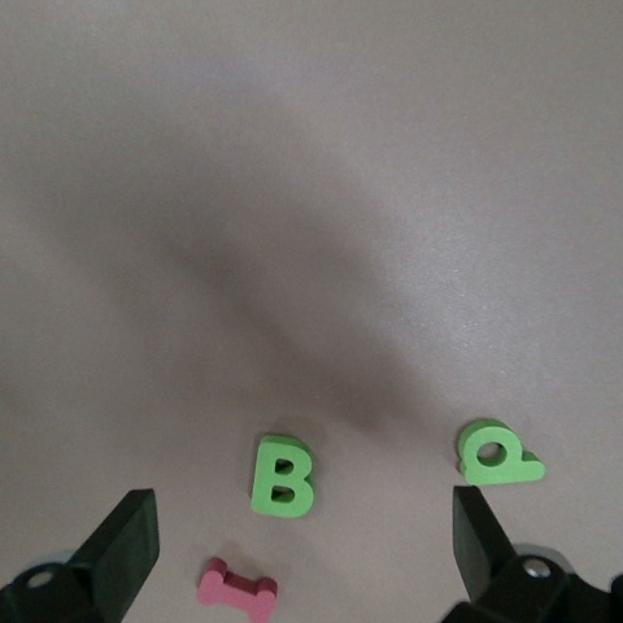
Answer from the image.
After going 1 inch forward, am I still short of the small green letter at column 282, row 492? yes
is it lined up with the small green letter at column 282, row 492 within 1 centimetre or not no
